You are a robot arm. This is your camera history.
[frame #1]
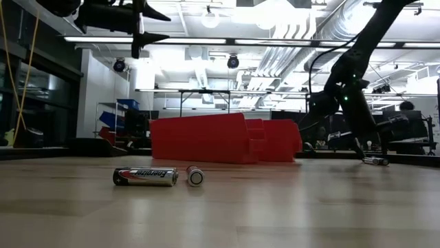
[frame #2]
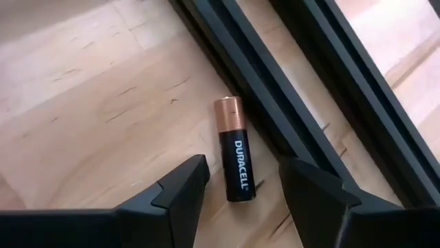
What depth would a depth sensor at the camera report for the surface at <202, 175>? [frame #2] approximately 0.093 m
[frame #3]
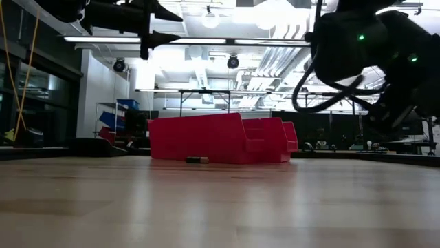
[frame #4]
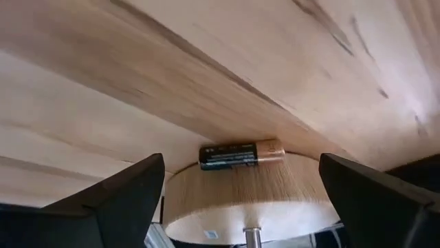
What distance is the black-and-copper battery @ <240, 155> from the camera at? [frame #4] approximately 0.134 m
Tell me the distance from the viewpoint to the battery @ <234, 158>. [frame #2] approximately 0.101 m
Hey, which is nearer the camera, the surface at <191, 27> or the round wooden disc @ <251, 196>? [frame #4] the surface at <191, 27>
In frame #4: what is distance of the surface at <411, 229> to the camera approximately 0.061 m
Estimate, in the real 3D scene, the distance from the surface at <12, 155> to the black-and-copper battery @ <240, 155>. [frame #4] approximately 0.138 m
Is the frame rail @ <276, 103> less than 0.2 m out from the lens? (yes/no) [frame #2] yes
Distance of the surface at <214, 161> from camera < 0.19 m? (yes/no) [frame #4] yes
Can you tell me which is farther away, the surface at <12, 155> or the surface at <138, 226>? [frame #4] the surface at <12, 155>
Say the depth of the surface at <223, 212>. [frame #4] approximately 0.145 m
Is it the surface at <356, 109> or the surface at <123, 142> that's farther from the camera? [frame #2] the surface at <356, 109>
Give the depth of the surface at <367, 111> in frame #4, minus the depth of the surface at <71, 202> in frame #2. 0.030 m
